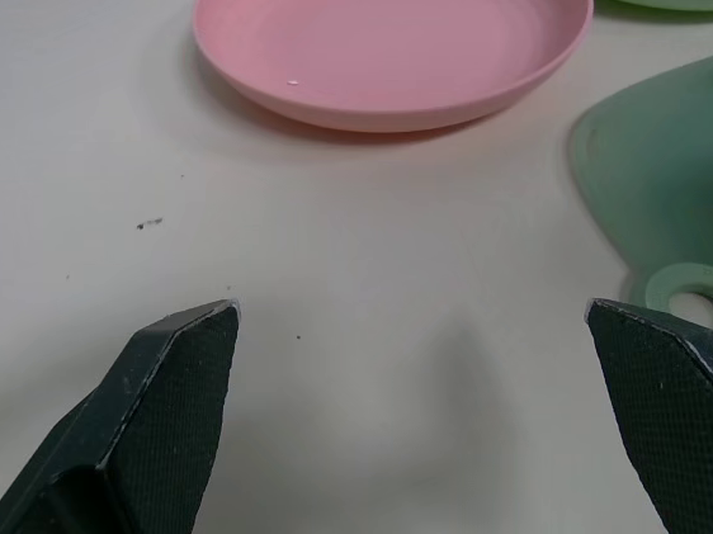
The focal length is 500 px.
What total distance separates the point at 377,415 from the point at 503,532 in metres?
0.043

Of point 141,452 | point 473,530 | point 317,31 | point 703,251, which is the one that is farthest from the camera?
point 317,31

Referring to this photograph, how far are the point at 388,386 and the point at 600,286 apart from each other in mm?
78

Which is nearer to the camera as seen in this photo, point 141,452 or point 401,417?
point 141,452

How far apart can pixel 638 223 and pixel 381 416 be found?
0.377 ft

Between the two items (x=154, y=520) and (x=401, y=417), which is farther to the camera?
(x=401, y=417)

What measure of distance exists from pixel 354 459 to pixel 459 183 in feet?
0.378

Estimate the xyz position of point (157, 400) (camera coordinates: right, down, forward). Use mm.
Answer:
(-27, 18, 68)

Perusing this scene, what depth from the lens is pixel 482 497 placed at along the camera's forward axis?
123mm

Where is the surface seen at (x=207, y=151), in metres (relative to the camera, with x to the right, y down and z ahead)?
(-0.065, -0.050, 0.220)

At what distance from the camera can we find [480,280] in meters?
0.167

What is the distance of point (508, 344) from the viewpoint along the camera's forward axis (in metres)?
0.151

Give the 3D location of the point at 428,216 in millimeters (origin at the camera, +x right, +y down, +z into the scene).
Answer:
(27, -19, 188)

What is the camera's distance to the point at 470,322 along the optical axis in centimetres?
15.7

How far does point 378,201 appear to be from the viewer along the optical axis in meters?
0.195

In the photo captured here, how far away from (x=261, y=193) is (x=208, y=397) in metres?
0.129

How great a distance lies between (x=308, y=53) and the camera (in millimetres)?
253

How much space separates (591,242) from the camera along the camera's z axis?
174 millimetres

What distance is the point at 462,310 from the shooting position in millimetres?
161

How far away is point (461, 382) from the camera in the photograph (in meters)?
0.144

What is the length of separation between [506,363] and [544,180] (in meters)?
0.084

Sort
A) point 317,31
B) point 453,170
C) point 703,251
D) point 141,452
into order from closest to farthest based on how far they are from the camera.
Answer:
1. point 141,452
2. point 703,251
3. point 453,170
4. point 317,31

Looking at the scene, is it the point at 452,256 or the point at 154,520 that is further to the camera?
the point at 452,256
